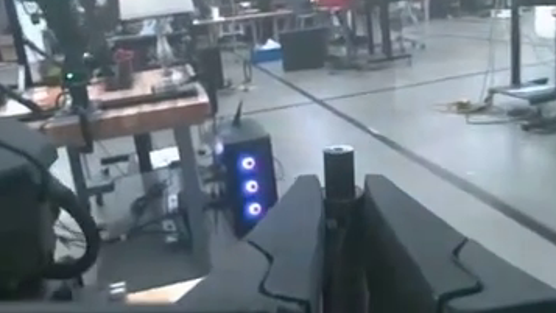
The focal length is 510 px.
Of pixel column 119, row 259 and pixel column 531, row 142, the one farther from the camera is pixel column 531, row 142.
Going straight from pixel column 531, row 142 to pixel column 119, row 259 covers 8 ft.
Of pixel column 517, row 181 and pixel column 270, row 0, the one nearer the lens is pixel column 517, row 181.
Measured in 3D, the distance from pixel column 168, row 211 to pixel column 270, row 0 is 12 ft.
In the real scene, pixel column 131, row 13 and pixel column 81, row 111 are separated by 1 ft, point to point.
The distance from the camera to pixel column 81, row 111 is 5 ft.
In this image, the depth of pixel column 131, row 13 is roughly 5 ft.
